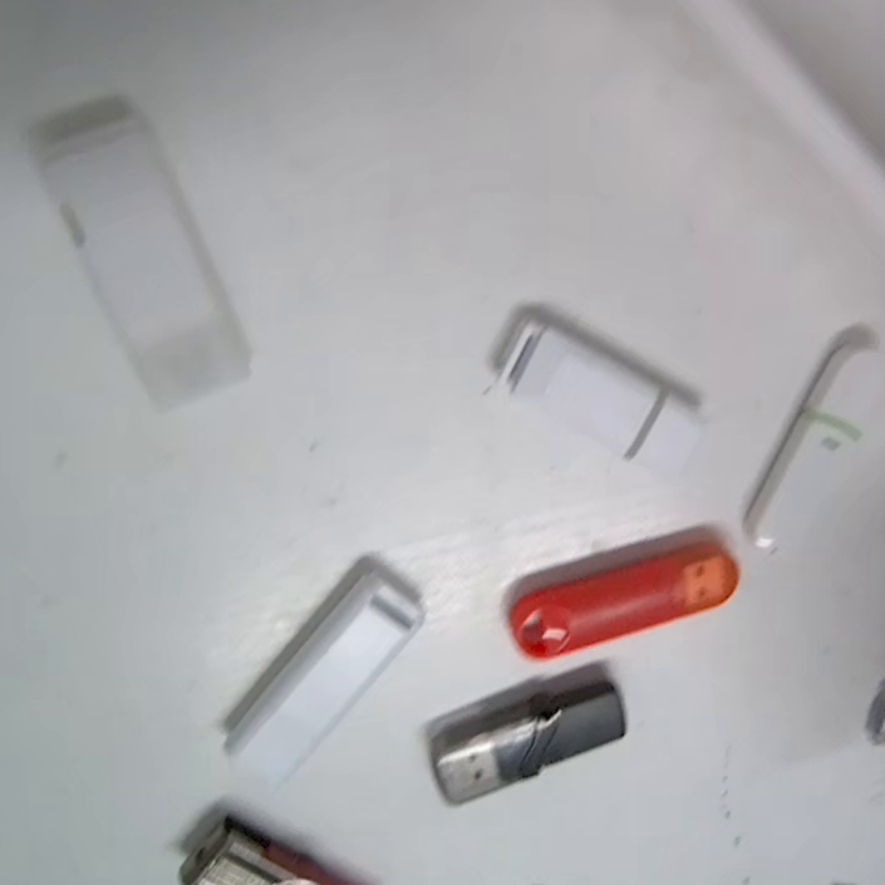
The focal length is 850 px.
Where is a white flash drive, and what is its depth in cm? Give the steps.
Pixel: (830, 424)
Opposite edges: (767, 550), (873, 341)
Span in the image = √((873 − 767)² + (550 − 341)²) = 234 px
True span ≈ 5.9 cm
Distance = focal length × true span / span in the image = 850 × 5.9 / 234 = 21.4 cm
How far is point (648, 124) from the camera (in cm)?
19.0
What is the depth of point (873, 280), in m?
0.218
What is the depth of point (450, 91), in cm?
17.7
